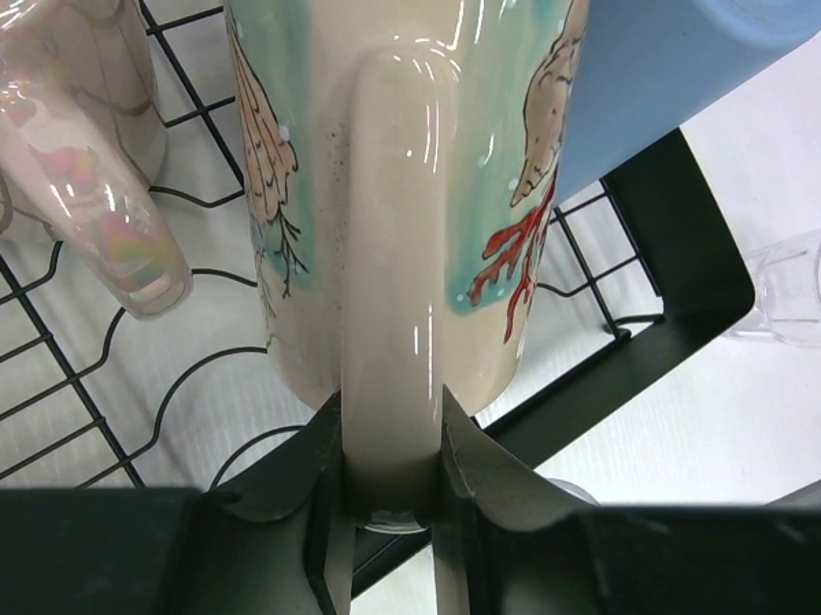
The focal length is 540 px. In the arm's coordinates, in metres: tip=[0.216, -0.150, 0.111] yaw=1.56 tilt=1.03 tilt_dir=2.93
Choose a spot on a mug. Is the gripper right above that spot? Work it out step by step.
Mug: at (55, 133)
Going straight down, the gripper lands at: (333, 398)
Gap right in the picture ~ -0.079 m
Gap up in the picture ~ 0.051 m
Picture right, in the arm's axes = (cos(yaw), sin(yaw)) = (cos(1.56), sin(1.56)) = (0.011, 1.000)
Picture up, in the arm's axes = (-sin(yaw), cos(yaw)) = (-1.000, 0.011)
Move = gap right * picture right + gap up * picture up = -0.079 * (0.011, 1.000) + 0.051 * (-1.000, 0.011) = (-0.052, -0.078) m
New position = tip + move = (0.216, -0.150) + (-0.052, -0.078) = (0.164, -0.228) m
Distance to move = sqrt((-0.052)**2 + (-0.078)**2) = 0.094 m
Lined up (within 0.02 m)? 0.094 >= 0.02, so no
